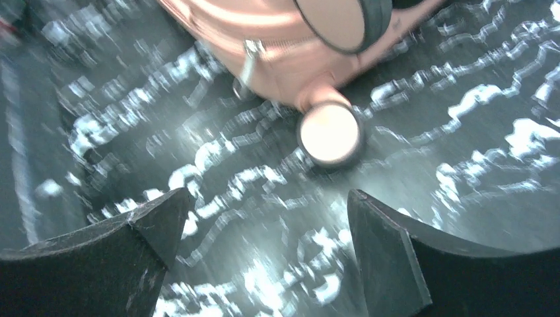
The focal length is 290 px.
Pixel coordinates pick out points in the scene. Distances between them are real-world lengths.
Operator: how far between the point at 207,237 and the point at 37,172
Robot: 25.9 cm
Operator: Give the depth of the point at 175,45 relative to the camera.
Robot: 38.4 cm
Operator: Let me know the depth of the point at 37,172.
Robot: 36.2 cm
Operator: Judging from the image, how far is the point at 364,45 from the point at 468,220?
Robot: 19.1 cm
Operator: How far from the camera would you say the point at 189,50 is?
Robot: 37.5 cm
